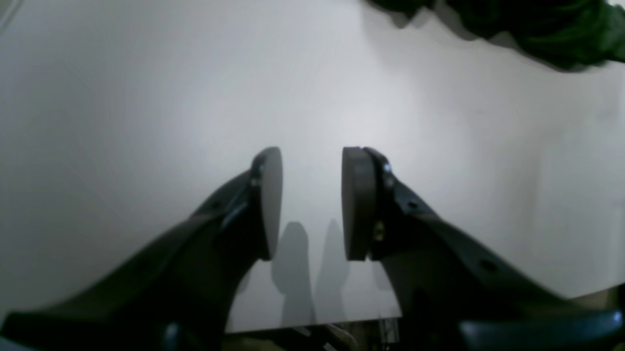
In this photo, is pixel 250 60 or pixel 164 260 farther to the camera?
pixel 250 60

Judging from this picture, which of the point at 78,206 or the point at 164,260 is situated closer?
the point at 164,260

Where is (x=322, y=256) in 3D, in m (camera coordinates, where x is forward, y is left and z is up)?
(0.186, -0.003, -0.055)

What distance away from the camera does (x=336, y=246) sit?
18.8 centimetres

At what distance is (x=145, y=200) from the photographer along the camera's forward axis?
0.184m

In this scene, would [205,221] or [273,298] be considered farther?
[273,298]

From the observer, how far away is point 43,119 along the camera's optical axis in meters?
0.189

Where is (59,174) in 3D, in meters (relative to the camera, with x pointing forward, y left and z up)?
(0.182, 0.180, 0.003)

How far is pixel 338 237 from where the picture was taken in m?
0.189

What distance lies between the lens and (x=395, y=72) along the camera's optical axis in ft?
0.726

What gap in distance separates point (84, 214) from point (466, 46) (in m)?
0.325

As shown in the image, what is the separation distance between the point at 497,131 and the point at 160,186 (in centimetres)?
26.5

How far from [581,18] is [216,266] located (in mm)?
331

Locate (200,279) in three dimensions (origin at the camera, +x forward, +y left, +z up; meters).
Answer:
(0.068, 0.030, -0.026)

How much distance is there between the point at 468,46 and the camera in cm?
23.0

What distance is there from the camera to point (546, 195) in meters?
0.210

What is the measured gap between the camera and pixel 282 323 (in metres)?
0.179

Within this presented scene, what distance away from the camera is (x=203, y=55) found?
209 mm

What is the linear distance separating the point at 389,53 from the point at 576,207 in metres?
0.196

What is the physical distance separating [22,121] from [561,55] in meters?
0.438

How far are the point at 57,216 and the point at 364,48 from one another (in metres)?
0.258
